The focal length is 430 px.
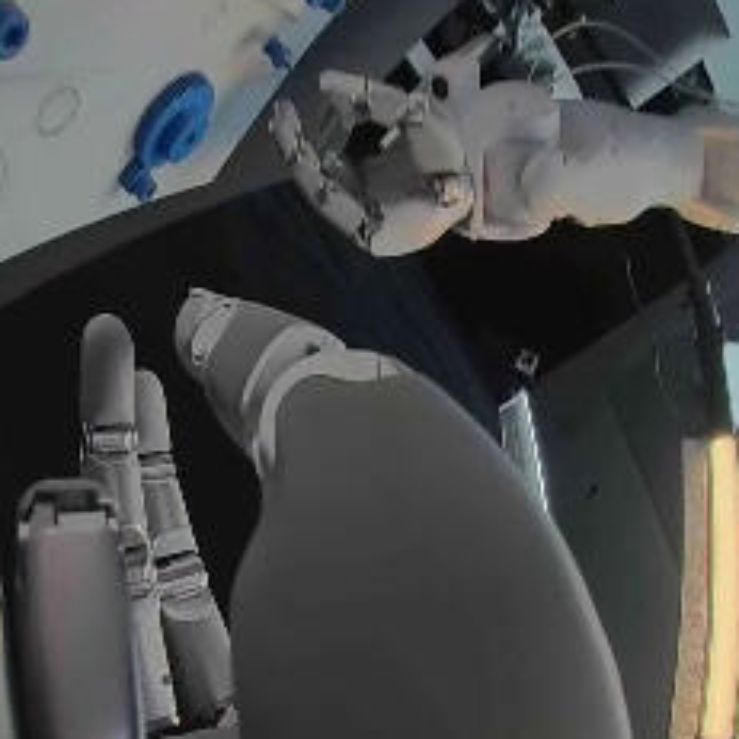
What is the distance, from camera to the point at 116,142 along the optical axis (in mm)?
215

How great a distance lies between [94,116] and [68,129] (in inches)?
0.62

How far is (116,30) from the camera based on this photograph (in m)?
0.148

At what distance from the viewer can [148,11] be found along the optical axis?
0.158 m

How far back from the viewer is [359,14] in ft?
1.286

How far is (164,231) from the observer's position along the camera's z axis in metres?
0.441

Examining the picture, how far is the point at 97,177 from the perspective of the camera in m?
0.222

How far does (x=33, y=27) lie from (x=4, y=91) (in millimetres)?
27

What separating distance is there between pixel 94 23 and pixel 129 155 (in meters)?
0.113

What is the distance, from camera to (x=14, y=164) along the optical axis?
0.148 meters

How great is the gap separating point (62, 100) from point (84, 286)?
0.665ft

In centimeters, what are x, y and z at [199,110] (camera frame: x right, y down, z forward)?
(-9.8, -13.5, 24.5)

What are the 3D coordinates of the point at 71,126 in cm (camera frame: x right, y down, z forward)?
(-13.6, -10.4, 16.8)

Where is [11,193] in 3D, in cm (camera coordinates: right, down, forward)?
(-16.7, -7.9, 15.8)

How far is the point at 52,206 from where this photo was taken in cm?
19.9

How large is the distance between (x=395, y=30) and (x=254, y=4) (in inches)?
14.04

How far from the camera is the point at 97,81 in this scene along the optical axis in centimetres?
16.3
